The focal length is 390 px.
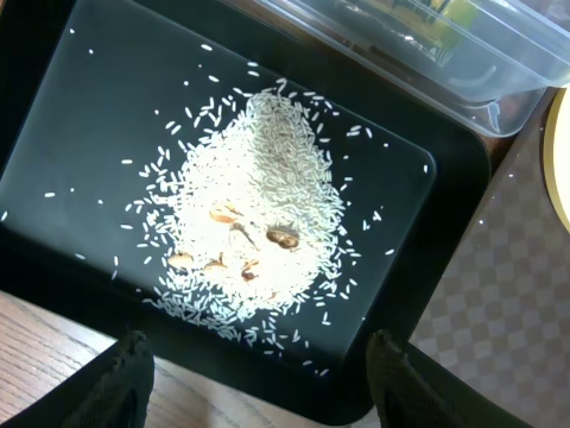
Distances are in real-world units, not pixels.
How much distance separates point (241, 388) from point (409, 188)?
0.161 meters

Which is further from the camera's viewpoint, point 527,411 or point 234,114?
point 527,411

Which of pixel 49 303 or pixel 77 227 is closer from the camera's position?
pixel 49 303

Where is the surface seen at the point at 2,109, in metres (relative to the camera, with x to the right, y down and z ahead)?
(-0.160, -0.059, 0.206)

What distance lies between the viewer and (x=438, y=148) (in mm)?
248

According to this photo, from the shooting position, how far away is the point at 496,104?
259 mm

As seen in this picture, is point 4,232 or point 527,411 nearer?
point 4,232

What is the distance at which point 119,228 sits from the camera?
236mm

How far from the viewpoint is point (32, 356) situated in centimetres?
23.9

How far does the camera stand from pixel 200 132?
9.31 inches

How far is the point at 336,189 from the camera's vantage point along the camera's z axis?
0.251 metres

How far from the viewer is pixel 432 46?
0.230 meters

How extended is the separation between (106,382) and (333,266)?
20.0 centimetres

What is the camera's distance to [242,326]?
25.2 centimetres

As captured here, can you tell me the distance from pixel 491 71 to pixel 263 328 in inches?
8.54

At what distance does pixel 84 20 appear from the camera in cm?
22.2

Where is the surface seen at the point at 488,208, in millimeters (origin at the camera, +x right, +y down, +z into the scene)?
(135, -4, 267)

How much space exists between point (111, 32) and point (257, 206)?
137 millimetres

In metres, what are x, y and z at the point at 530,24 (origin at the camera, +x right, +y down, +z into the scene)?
(0.096, -0.075, 0.158)

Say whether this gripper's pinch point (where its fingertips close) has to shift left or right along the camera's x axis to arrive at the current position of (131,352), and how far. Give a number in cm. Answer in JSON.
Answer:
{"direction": "left", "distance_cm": 2.5}

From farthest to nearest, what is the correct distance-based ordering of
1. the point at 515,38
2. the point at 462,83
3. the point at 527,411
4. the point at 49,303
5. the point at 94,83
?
the point at 527,411, the point at 462,83, the point at 94,83, the point at 49,303, the point at 515,38

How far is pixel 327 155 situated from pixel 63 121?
16.4 centimetres

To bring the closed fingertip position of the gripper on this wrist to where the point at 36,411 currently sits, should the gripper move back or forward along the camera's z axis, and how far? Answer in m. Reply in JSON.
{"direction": "back", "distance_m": 0.040}

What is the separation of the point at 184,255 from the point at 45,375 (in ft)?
0.406

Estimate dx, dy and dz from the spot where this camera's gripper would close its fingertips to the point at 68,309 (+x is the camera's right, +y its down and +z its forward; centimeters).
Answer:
(-11.2, 1.9, 11.0)

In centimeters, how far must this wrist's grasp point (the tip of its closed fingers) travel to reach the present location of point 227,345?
16.7

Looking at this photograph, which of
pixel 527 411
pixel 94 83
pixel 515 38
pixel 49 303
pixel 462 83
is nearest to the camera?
pixel 515 38
